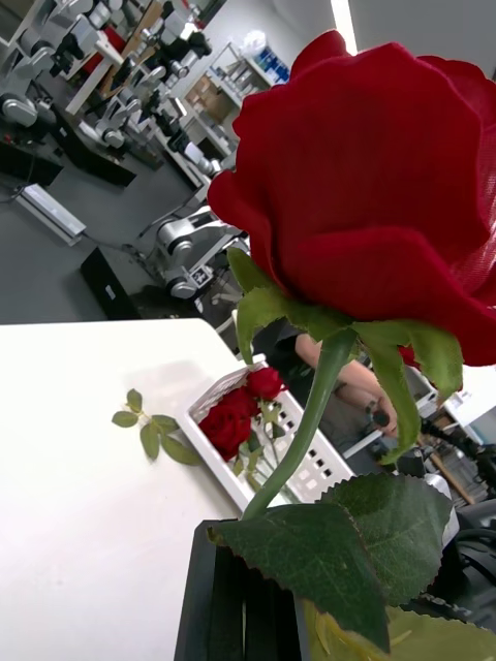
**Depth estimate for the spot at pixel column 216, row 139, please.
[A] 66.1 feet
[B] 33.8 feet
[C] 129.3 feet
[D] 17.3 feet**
[D]

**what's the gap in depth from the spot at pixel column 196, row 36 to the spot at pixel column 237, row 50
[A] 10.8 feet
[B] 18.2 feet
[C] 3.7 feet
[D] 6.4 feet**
[D]

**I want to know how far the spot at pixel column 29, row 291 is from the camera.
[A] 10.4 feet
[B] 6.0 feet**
[B]

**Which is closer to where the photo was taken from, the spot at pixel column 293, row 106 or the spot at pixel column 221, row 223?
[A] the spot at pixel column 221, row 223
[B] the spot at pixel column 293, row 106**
[B]

